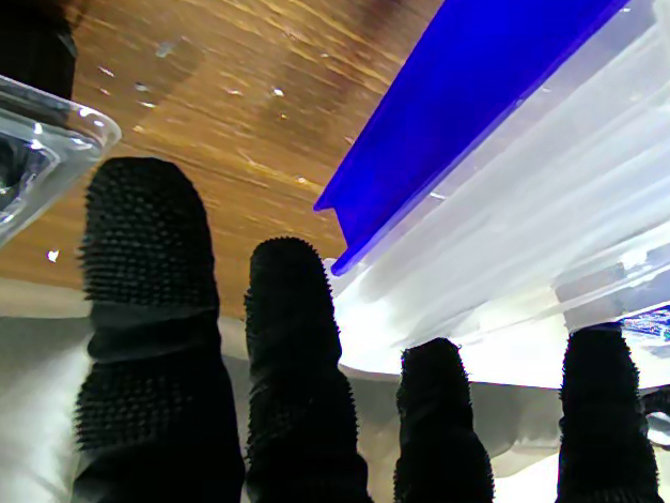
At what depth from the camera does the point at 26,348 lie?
0.432 metres

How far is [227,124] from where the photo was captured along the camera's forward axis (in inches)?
7.62

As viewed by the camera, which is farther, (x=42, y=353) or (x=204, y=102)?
(x=42, y=353)

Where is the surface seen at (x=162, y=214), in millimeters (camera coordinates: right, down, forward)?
(-22, -5, 80)

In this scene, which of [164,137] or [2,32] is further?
[164,137]

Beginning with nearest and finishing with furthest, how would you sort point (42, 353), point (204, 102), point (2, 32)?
point (2, 32) → point (204, 102) → point (42, 353)

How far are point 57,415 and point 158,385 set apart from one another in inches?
15.77

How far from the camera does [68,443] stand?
1.398 feet

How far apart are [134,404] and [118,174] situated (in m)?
0.030

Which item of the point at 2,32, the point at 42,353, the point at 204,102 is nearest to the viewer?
the point at 2,32

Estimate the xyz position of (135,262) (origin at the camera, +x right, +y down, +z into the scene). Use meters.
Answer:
(-0.025, 0.001, 0.078)

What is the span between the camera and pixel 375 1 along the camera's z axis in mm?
138

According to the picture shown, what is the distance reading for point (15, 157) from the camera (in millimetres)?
148

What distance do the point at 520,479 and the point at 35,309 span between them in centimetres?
56.8

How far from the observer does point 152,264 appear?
78mm

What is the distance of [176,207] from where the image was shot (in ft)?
0.268

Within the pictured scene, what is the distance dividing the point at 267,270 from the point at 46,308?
0.362 m

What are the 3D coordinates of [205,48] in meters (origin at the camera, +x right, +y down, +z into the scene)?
(-0.033, -0.054, 0.159)

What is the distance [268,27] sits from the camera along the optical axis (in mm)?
150

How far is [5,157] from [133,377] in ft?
0.312

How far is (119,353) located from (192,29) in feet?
0.336

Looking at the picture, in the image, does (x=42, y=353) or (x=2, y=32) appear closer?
(x=2, y=32)

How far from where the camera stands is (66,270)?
34.8cm
